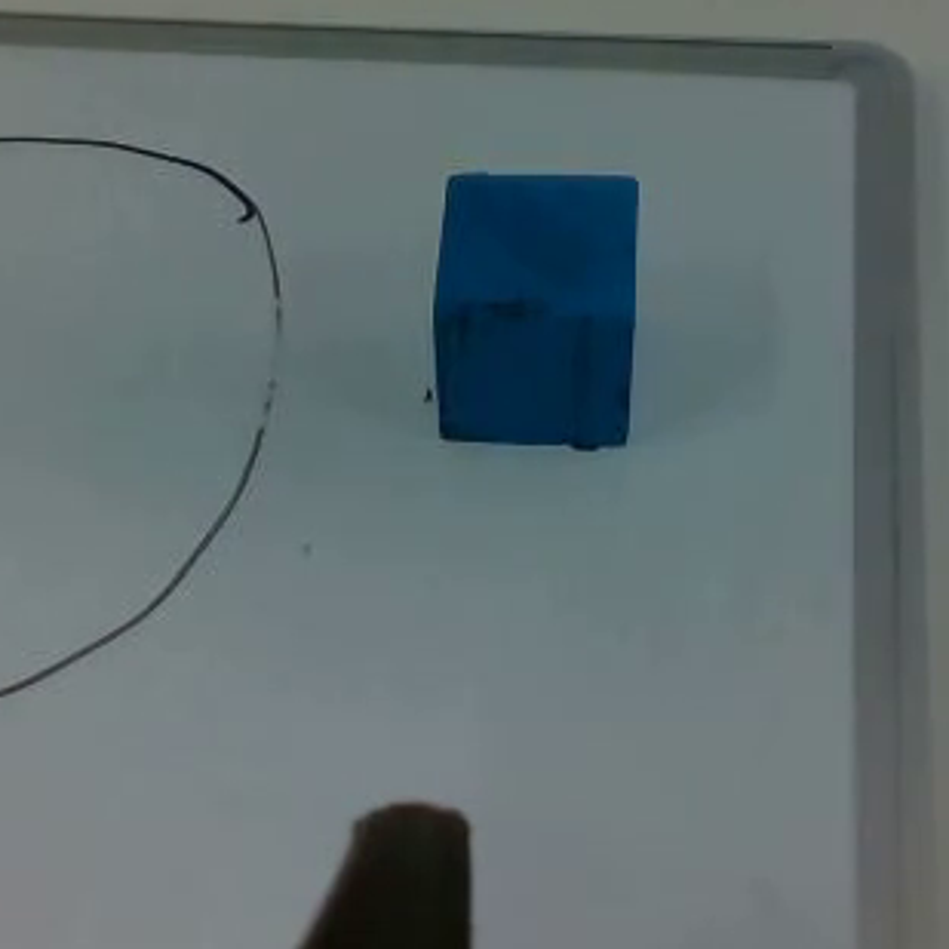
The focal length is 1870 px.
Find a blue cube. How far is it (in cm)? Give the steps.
Pixel: (532, 308)
Edge pixels: (531, 442), (537, 175)
Size in pixels = sqrt((537 - 531)**2 + (442 - 175)**2) = 267 px
Actual size ~ 6.7 cm
Distance from the camera = focal length * actual size / size in pixels = 1870 * 6.7 / 267 = 46.9 cm
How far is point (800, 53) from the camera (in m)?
0.566
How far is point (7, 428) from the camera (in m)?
0.490
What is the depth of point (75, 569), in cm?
45.9
